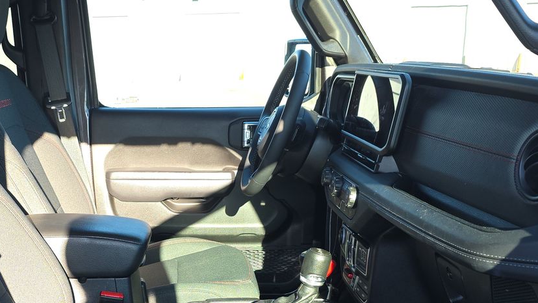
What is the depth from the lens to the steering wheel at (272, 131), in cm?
176.2
